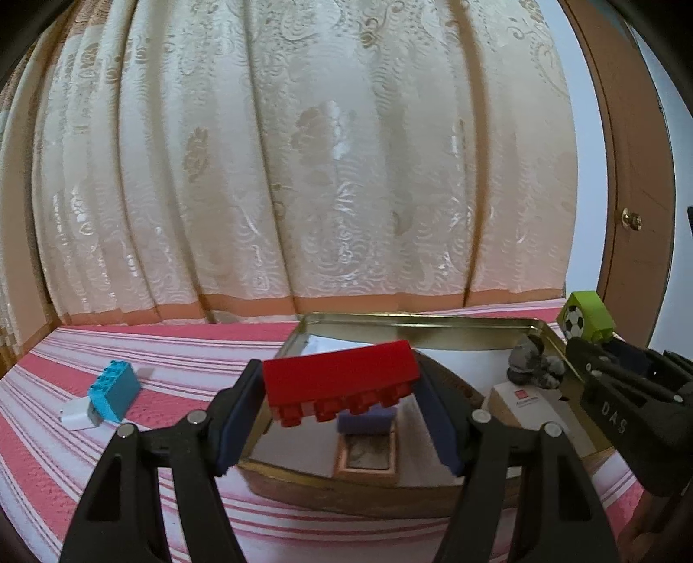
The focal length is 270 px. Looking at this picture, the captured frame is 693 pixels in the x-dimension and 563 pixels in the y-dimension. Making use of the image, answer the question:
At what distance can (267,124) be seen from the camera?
298mm

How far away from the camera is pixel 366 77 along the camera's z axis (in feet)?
0.825

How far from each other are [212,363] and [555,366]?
36.9cm

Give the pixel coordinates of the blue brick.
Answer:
[113,396]

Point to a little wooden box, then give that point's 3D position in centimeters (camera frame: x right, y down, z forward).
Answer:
[368,452], at (2.0, 10.6, 15.8)

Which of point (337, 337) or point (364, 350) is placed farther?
point (337, 337)

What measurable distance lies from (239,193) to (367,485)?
1.107 feet

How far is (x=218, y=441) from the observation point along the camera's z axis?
0.065 meters

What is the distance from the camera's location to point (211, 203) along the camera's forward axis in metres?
0.329

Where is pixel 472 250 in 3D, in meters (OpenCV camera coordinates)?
(0.205, -0.070, 0.366)

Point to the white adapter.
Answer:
(79, 415)

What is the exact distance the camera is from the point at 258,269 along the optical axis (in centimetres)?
36.0

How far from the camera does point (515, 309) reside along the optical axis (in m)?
0.387

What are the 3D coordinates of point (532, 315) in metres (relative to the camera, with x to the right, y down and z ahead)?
(0.328, 0.032, 0.364)

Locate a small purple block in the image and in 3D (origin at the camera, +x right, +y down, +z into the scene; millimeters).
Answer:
[365, 422], at (18, 86, 168)

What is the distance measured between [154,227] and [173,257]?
0.056 metres

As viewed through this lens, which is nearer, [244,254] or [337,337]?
[337,337]

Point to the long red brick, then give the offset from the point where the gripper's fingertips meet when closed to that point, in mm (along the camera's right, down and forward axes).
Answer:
(341, 373), offset (1, -5, -31)

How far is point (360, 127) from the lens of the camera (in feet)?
0.933

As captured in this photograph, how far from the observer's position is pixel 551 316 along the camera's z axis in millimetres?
351

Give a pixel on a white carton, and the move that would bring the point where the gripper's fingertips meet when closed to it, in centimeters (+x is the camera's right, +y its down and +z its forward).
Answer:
[524, 401], offset (15.3, 5.1, 3.6)

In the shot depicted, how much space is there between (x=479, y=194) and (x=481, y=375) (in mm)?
254

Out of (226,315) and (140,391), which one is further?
(226,315)
